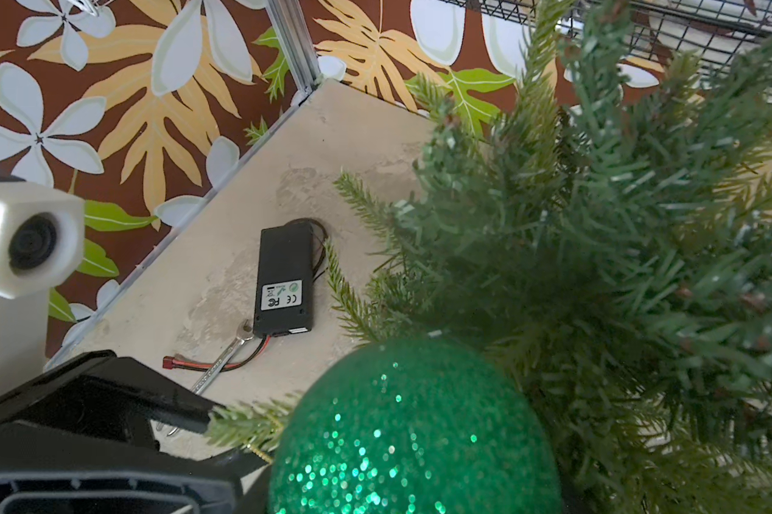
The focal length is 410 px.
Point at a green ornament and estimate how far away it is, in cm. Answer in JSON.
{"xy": [417, 496], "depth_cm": 6.3}
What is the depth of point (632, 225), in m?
0.13
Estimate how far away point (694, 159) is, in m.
0.13
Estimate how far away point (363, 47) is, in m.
0.63
